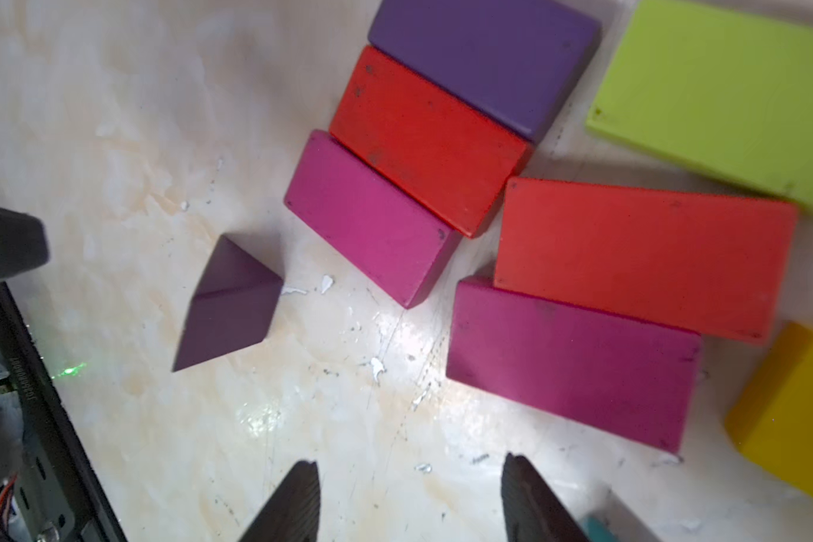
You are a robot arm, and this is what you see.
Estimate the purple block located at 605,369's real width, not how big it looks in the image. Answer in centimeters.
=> 2.8 cm
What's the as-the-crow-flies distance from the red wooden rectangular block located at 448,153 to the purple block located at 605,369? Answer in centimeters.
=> 7.0 cm
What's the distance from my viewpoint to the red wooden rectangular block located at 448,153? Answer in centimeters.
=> 11.8 cm
